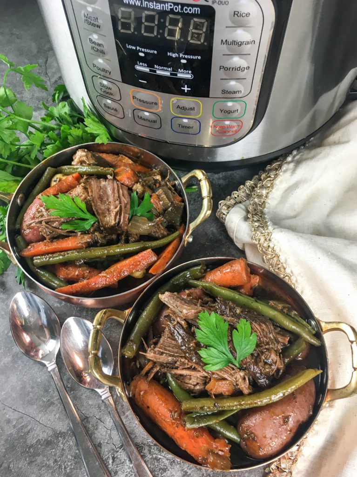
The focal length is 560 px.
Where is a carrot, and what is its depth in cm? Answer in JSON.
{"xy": [112, 274], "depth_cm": 44.0}
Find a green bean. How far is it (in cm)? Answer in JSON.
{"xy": [100, 251], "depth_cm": 44.9}
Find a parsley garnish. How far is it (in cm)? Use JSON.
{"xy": [220, 341], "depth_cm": 39.1}
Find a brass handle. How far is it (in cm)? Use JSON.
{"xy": [97, 344], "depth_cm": 40.1}
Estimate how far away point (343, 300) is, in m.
0.439
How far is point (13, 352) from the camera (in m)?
0.475
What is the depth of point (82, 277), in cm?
45.2
